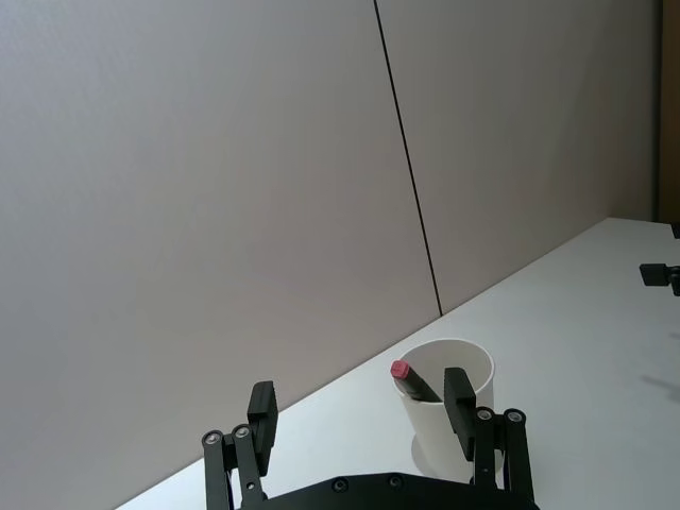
Which is more close to camera, the point at (573, 375) or the point at (664, 453)? Reply in plain English.
Answer:
Comparing the point at (573, 375) and the point at (664, 453), the smaller distance from the camera belongs to the point at (664, 453).
please estimate depth for the point at (217, 211)
[metres] Reply in plain English.
Answer:
The estimated depth of the point at (217, 211) from the camera is 0.445 m.
How far into the scene is the point at (85, 60), counting from the camera? [metres] Reply in plain English.
Answer:
The range from the camera to the point at (85, 60) is 0.364 m.
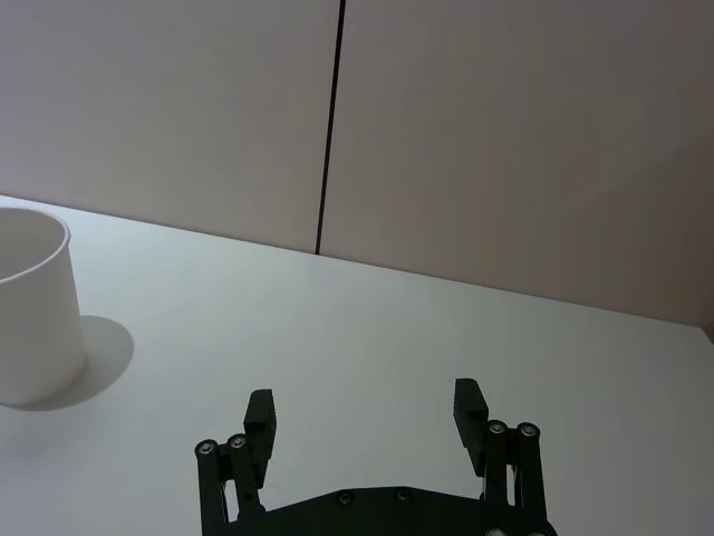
Which is more close to camera, the point at (654, 510) or the point at (133, 59)? Reply in plain English.
Answer:
Comparing the point at (654, 510) and the point at (133, 59), the smaller distance from the camera belongs to the point at (654, 510).
please estimate depth for the point at (367, 155)
[metres] Reply in plain English.
Answer:
The estimated depth of the point at (367, 155) from the camera is 0.398 m.
How far into the scene is the point at (517, 396), counting from the camera? [metres] Reply in plain English.
Answer:
The range from the camera to the point at (517, 396) is 0.378 m.
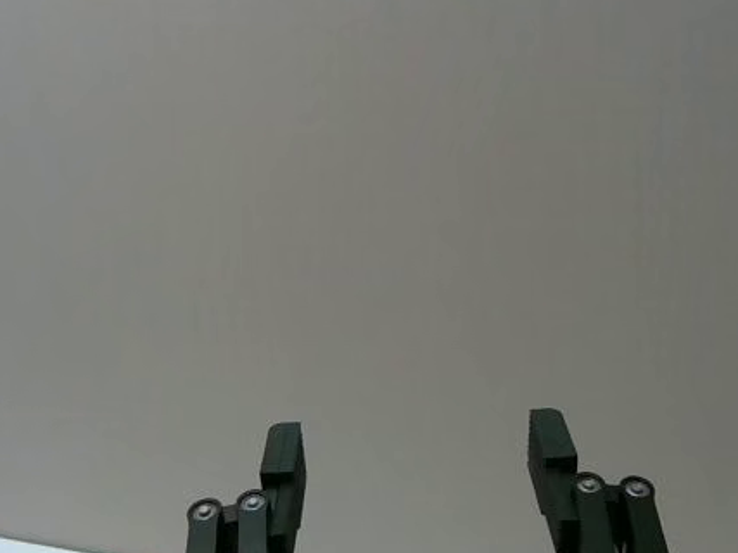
Which is more close to camera, the point at (49, 71) or the point at (664, 465)? Reply in plain English.
Answer:
Comparing the point at (49, 71) and the point at (664, 465), the smaller distance from the camera belongs to the point at (664, 465).
please estimate depth for the point at (617, 401)
[metres] Reply in plain English.
Answer:
The estimated depth of the point at (617, 401) from the camera is 0.316 m.
How far into the scene is the point at (230, 42), counting from the camera? [metres] Reply in plain English.
Answer:
The range from the camera to the point at (230, 42) is 0.340 m.
